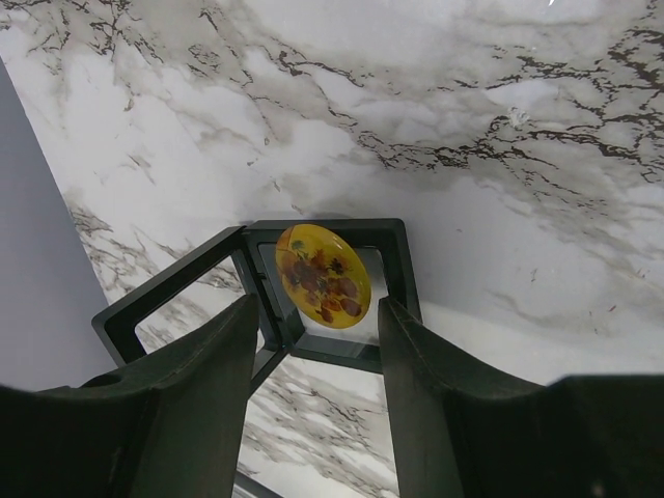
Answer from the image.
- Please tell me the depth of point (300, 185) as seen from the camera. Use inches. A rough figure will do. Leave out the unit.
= 6
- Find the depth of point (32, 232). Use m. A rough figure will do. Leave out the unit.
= 0.26
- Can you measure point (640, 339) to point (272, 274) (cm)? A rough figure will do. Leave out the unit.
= 13
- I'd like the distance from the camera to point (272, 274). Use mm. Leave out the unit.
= 175
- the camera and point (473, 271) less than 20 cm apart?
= Yes
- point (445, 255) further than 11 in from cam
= No
